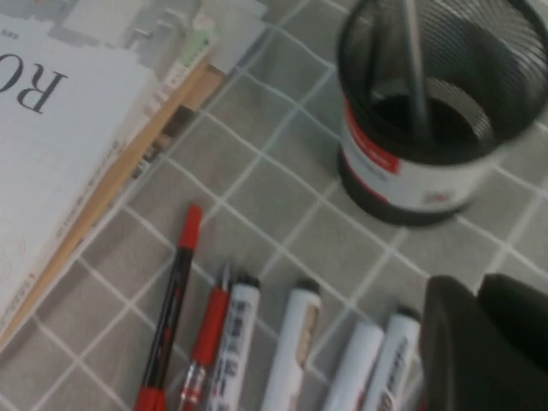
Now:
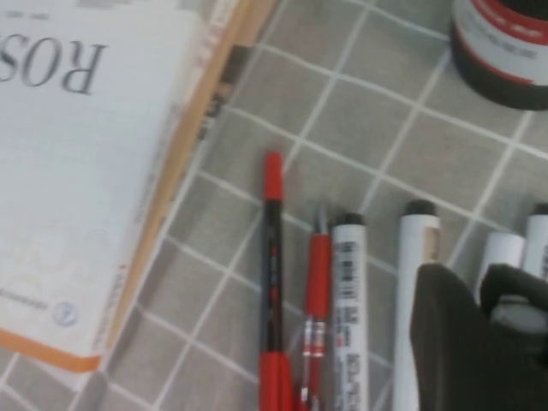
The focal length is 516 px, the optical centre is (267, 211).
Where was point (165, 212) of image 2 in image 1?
[84, 239]
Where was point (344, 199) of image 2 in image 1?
[248, 263]
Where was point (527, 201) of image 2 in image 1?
[393, 301]
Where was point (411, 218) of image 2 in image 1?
[299, 293]
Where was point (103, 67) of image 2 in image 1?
[59, 92]
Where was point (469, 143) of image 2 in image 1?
[358, 241]
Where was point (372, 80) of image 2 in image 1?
[294, 167]
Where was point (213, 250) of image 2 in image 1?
[120, 282]
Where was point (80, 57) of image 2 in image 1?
[39, 79]
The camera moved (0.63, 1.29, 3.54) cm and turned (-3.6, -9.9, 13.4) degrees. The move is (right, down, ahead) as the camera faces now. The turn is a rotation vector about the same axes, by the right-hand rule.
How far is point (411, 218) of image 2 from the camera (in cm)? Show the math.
In image 1: (299, 293)
Lens distortion: small
Without the rotation = (299, 293) rotated by (3.6, 9.9, -13.4) degrees = (404, 242)
Parallax in y = 242 - 218 = 24 px
Pixels from centre = 242 - 211 = 31 px
Depth = (focal length * move down - pixels from centre * move ahead) / parallax = (516 * 1.29 - 31 * 3.54) / 24 = (665.64 - 109.74) / 24 = 555.9 / 24 = 23.2 cm
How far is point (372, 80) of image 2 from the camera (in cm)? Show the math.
In image 1: (294, 167)
Lens distortion: small
Without the rotation = (294, 167) rotated by (3.6, 9.9, -13.4) degrees = (370, 117)
Parallax in y = 117 - 80 = 37 px
Pixels from centre = 117 - 211 = -94 px
Depth = (focal length * move down - pixels from centre * move ahead) / parallax = (516 * 1.29 - (-94) * 3.54) / 37 = (665.64 - (-332.76)) / 37 = 998.4 / 37 = 27.0 cm
